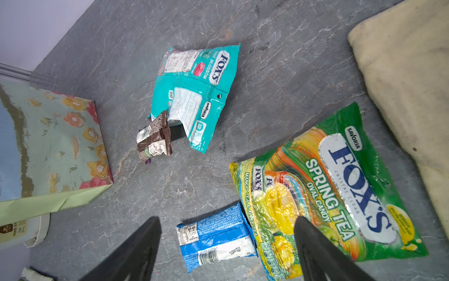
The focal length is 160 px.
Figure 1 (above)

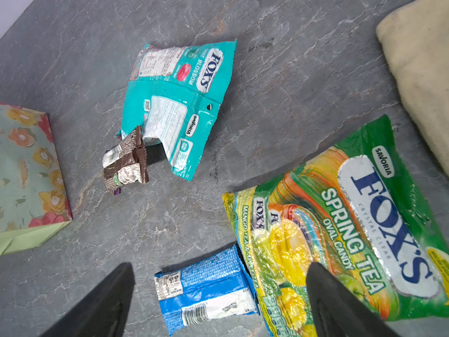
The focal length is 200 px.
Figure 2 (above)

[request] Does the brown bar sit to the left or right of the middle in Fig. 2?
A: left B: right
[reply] A
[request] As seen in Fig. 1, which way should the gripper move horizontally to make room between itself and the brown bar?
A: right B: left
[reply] A
